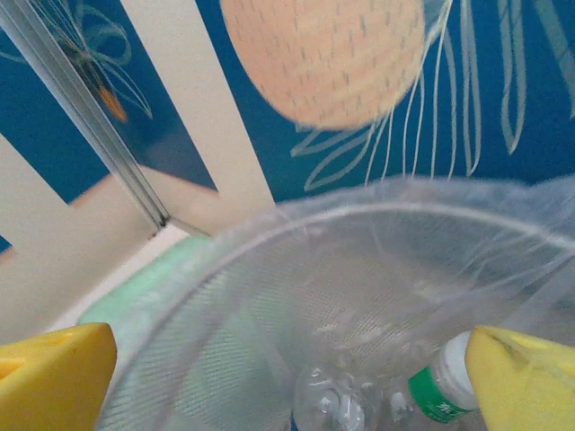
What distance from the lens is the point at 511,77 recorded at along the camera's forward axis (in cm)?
19.4

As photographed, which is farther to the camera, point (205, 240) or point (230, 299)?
point (205, 240)

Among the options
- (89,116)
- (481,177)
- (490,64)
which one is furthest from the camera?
(89,116)

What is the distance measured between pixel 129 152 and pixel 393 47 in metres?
0.58

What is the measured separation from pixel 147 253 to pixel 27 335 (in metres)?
0.26

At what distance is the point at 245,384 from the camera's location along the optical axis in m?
0.23

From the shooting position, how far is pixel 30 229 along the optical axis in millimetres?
614

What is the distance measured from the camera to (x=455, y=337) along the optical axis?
235 millimetres

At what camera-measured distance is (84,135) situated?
63.6cm

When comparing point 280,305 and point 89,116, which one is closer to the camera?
point 280,305

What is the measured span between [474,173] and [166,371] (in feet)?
0.77

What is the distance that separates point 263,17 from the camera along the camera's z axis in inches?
10.61

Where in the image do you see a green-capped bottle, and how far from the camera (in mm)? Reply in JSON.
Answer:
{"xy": [440, 391], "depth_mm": 223}

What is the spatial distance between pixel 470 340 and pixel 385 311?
172 millimetres

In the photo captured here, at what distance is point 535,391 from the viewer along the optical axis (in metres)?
0.07

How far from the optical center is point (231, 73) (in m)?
0.34

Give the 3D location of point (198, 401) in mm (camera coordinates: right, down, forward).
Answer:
(-53, 112, 211)

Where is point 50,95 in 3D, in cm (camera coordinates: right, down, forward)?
(-39.1, -20.0, 58.2)
